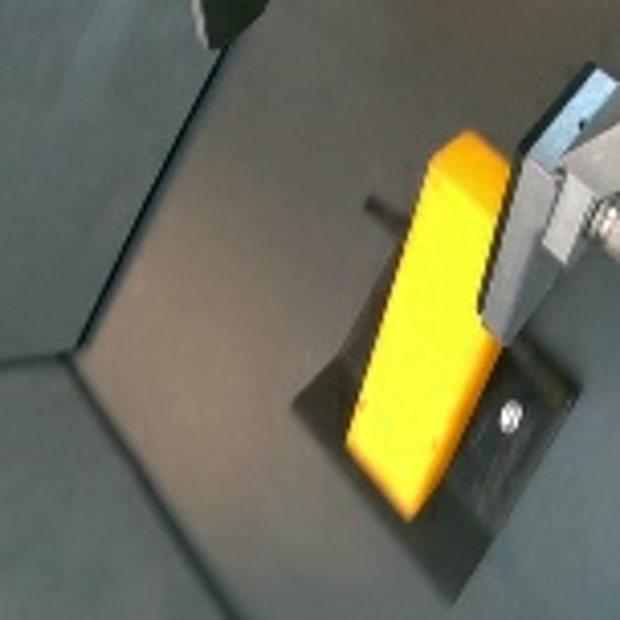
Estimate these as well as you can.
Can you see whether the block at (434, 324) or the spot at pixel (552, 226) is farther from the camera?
The block at (434, 324), I'd say.
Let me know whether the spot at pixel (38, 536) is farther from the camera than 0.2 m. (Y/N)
Y
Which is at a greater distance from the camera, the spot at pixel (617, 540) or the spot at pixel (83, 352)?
I'd go with the spot at pixel (83, 352).
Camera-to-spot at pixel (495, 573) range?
Its depth is about 0.356 m.
